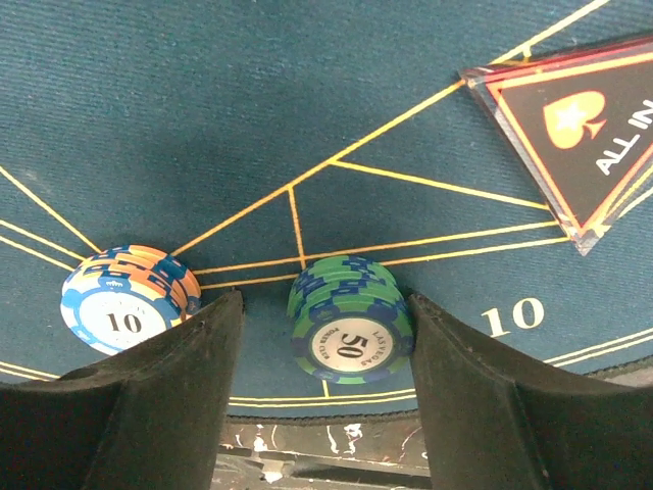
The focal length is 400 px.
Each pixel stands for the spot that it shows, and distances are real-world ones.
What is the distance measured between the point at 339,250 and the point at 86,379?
0.275ft

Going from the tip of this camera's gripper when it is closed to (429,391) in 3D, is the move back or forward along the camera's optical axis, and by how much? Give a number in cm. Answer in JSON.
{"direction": "back", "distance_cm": 3.3}

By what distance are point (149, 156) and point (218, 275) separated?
0.153ft

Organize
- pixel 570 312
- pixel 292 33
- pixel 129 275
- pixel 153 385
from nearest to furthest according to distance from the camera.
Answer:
1. pixel 153 385
2. pixel 292 33
3. pixel 129 275
4. pixel 570 312

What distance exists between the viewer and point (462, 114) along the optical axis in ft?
0.355

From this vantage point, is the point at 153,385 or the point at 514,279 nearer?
the point at 153,385

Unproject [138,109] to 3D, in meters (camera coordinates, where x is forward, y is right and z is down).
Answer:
(0.108, -0.051, -0.038)

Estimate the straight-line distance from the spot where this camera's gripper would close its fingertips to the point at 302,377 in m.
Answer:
0.047

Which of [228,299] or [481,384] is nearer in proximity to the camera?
[481,384]

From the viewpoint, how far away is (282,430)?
21.0 cm

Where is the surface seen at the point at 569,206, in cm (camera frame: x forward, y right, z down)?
(11.6, 7.1, -1.2)

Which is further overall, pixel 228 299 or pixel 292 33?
pixel 228 299

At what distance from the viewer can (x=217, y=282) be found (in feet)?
0.474

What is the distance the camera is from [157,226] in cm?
13.0

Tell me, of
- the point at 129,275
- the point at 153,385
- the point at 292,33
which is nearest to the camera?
the point at 153,385

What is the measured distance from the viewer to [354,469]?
250mm

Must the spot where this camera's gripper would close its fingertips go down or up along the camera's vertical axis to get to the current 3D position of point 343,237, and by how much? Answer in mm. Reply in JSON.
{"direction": "up", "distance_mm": 24}

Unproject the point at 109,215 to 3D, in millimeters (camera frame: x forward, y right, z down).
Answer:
(128, -70, -11)

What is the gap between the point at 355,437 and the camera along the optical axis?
21.5 cm

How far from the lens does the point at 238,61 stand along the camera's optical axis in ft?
0.330

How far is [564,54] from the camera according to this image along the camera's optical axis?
9.5cm

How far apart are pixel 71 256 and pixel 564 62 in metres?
0.159

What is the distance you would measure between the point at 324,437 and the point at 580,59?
199 millimetres

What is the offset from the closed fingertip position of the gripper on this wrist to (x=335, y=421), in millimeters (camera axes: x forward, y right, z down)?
(48, 5, 65)

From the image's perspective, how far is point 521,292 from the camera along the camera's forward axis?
146mm

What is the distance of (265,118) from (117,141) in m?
0.043

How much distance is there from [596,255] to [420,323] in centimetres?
6.7
